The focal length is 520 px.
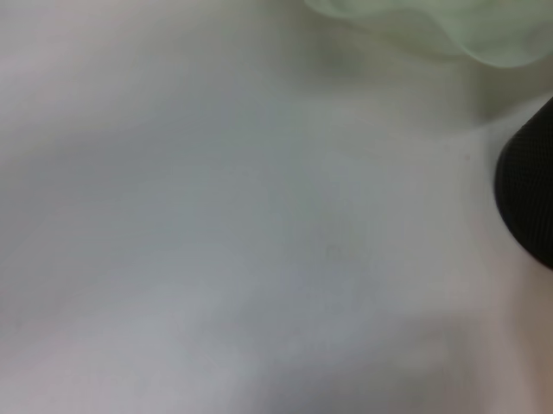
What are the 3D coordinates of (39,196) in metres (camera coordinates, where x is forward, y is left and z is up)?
(0.221, 0.102, 0.005)

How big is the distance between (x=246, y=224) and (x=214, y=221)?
1.4cm

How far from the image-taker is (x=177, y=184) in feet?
0.747

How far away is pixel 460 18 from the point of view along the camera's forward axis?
0.873 feet

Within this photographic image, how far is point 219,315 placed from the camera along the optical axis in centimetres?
20.9

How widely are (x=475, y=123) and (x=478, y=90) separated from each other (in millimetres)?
19

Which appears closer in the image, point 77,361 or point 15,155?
point 77,361

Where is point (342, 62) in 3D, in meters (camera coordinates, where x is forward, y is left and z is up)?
(0.255, -0.029, 0.071)

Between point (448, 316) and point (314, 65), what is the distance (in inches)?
5.14

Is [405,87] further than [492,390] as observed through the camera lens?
Yes

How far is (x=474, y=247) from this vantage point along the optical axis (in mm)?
226

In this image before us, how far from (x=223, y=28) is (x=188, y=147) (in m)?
0.066

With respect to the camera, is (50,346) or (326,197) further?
(326,197)

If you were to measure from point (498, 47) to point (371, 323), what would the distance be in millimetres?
152

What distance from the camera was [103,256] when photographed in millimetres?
214

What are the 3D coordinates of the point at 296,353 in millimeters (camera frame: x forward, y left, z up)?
(206, -6, -57)

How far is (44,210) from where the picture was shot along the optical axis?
21.9cm

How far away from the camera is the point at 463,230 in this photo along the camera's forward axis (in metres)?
0.228

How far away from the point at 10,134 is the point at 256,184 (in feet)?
0.357

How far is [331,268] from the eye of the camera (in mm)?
219

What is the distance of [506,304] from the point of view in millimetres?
218
